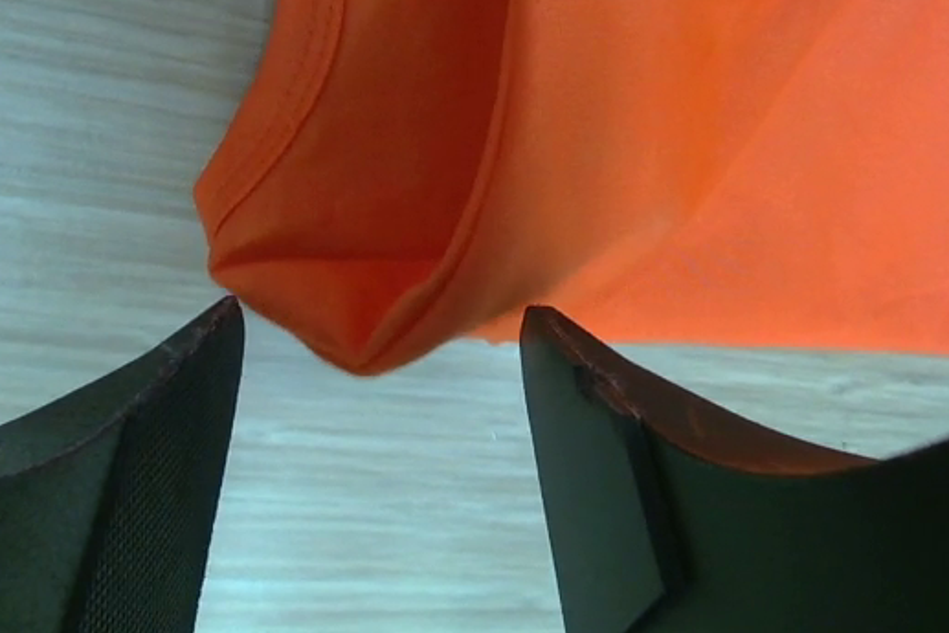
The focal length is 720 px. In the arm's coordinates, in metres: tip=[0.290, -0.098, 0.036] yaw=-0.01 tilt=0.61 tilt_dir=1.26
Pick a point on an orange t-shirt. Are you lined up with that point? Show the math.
Orange t-shirt: pixel (628, 59)
Where the gripper would land if lowered vertically: (387, 321)
Gap right in the picture ≈ 0.043 m
Gap up in the picture ≈ 0.053 m
Picture right, in the arm's axes = (cos(yaw), sin(yaw)) = (cos(-0.01), sin(-0.01)) = (1.000, -0.010)
Picture up, in the arm's axes = (-sin(yaw), cos(yaw)) = (0.010, 1.000)
Move = gap right · picture right + gap up · picture up = 0.043 · (1.000, -0.010) + 0.053 · (0.010, 1.000) = (0.044, 0.053) m
Goal = tip + move = (0.290, -0.098) + (0.044, 0.053) = (0.334, -0.045) m
Distance to move = √(0.044² + 0.053²) = 0.069 m
Lined up (within 0.02 m)? 0.069 ≥ 0.02, so no
